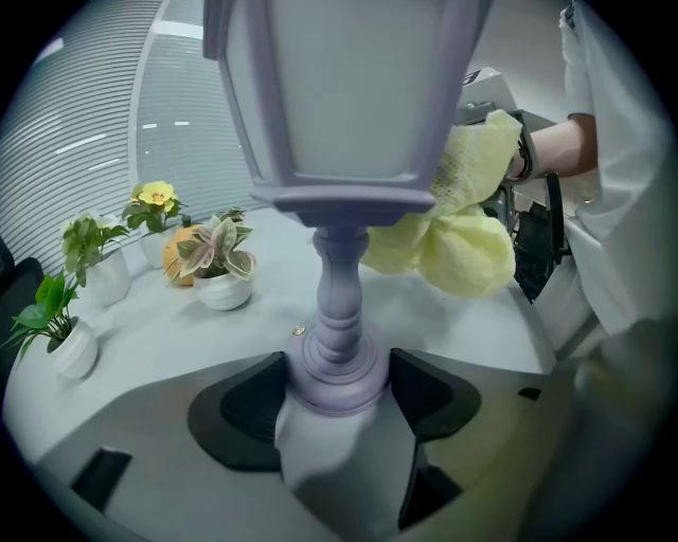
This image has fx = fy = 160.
### How much is the distance from the lamp at x=339, y=160 to point x=231, y=215?
14.5 inches

### What distance is the lamp at x=339, y=160 from the camera at?
1.3 inches

### How far into the scene is point x=487, y=272, counting from the camera?
2.6 inches

